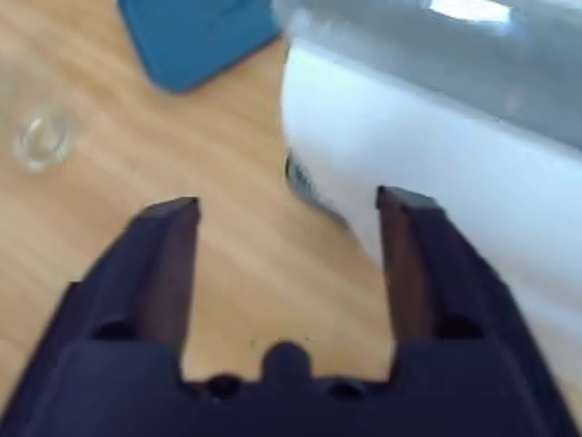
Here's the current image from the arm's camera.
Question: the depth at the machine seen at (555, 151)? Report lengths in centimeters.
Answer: Roughly 15.9 cm from the viewpoint.

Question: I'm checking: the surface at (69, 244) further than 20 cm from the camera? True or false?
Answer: true

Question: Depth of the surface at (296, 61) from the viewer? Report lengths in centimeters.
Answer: Estimated at 20.2 cm.

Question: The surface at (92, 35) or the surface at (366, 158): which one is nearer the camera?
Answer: The surface at (366, 158) sits closer.

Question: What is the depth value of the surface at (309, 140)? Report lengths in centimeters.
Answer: Somewhere near 21.9 cm.

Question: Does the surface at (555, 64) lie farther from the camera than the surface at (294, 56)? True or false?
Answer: false

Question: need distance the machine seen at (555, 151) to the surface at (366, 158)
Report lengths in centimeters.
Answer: 6.8 cm

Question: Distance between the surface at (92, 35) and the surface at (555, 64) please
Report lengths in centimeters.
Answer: I'd say 50.5 cm.

